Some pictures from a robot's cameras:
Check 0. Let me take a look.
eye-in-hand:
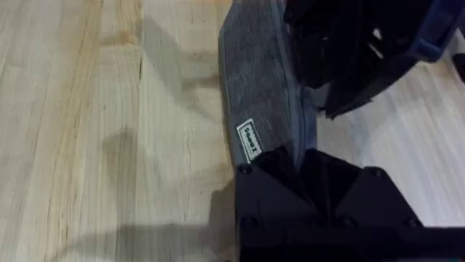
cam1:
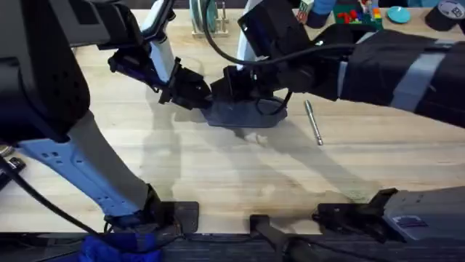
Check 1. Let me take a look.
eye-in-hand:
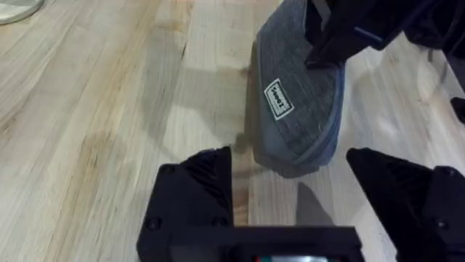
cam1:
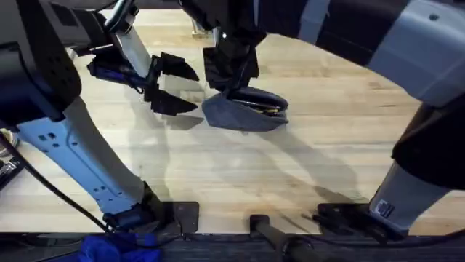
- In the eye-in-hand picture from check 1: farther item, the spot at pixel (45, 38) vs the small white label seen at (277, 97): The spot at pixel (45, 38).
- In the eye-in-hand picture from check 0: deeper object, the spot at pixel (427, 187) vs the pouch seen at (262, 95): The spot at pixel (427, 187).
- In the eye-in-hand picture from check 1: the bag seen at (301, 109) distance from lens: 23.0 centimeters.
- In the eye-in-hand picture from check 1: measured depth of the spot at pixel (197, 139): 27.8 centimeters.
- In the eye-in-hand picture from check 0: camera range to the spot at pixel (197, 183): 25.3 centimeters.
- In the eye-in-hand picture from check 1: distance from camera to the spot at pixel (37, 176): 22.5 centimeters.
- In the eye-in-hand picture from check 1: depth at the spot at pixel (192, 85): 31.4 centimeters.
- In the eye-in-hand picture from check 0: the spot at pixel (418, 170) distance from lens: 28.8 centimeters.
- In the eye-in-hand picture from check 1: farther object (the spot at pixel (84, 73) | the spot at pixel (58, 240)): The spot at pixel (84, 73).
